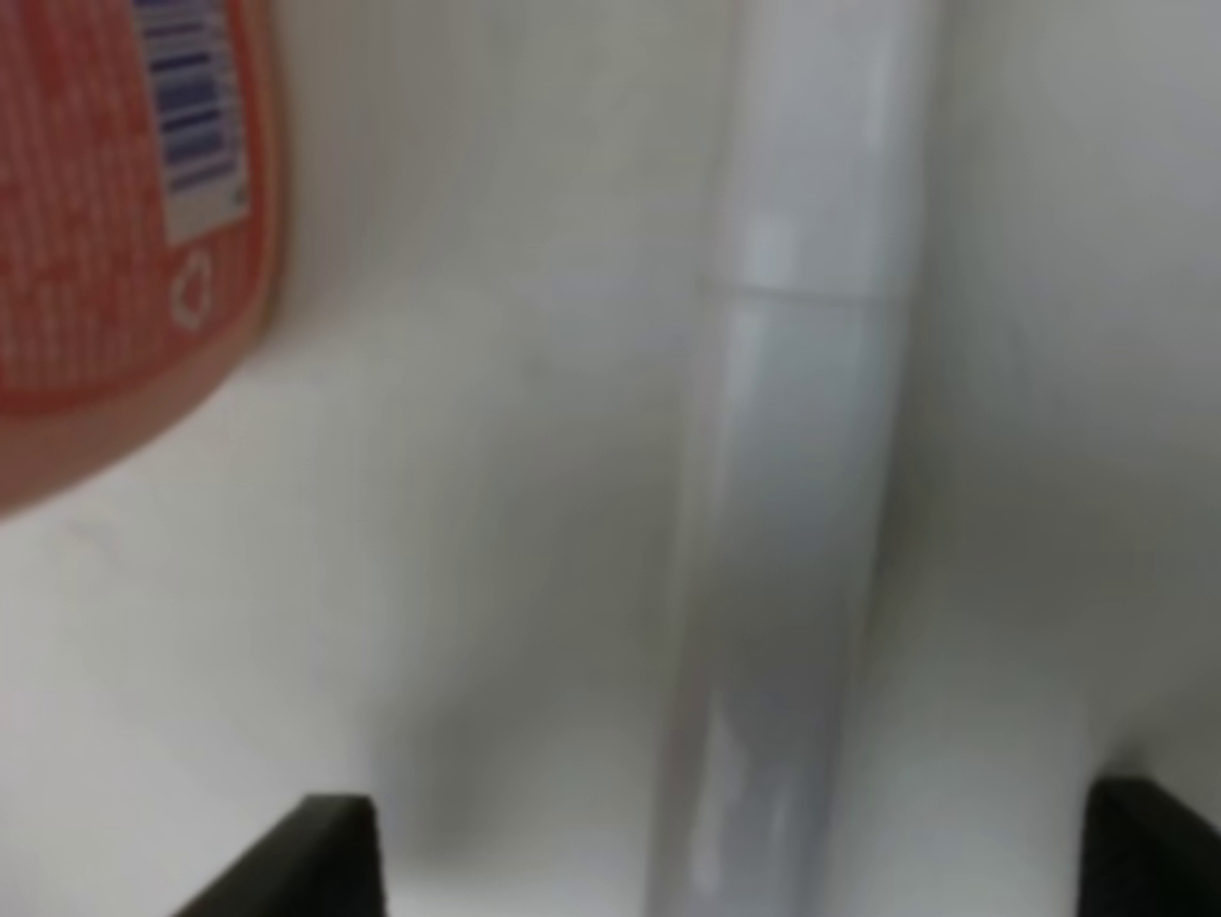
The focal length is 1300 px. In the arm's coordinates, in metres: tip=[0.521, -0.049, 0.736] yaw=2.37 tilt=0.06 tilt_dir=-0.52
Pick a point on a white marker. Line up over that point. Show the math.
White marker: pixel (799, 540)
Spot straight below the gripper: (742, 798)
Offset right in the picture ≈ 0.005 m
Offset up in the picture ≈ 0.027 m
Picture right, in the arm's axes = (cos(yaw), sin(yaw)) = (cos(2.37), sin(2.37)) = (-0.717, 0.697)
Picture up, in the arm's axes = (-sin(yaw), cos(yaw)) = (-0.697, -0.717)
Move = offset right × picture right + offset up × picture up = 0.005 × (-0.717, 0.697) + 0.027 × (-0.697, -0.717) = (-0.022, -0.016) m
Goal = tip + move = (0.521, -0.049) + (-0.022, -0.016) = (0.499, -0.065) m
Length of the move = √((-0.022)² + (-0.016)²) = 0.027 m
Lined up before moving (within 0.02 m)? 0.027 ≥ 0.02, so no
